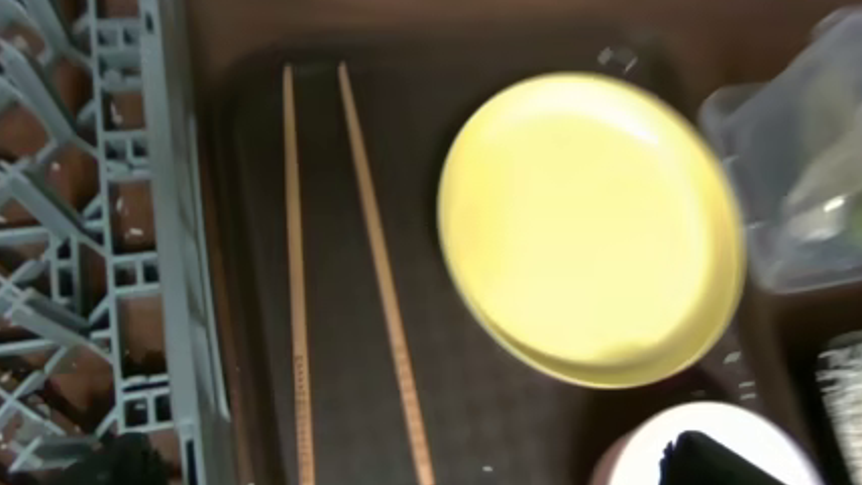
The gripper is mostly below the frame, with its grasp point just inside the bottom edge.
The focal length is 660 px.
Question: How much reach is still needed along the approach axis to get level with the yellow plate at (590, 223)?
Answer: 283 mm

Question: Give the horizontal offset in the image from the fingertips to the yellow plate at (590, 223).
Answer: right: 110 mm

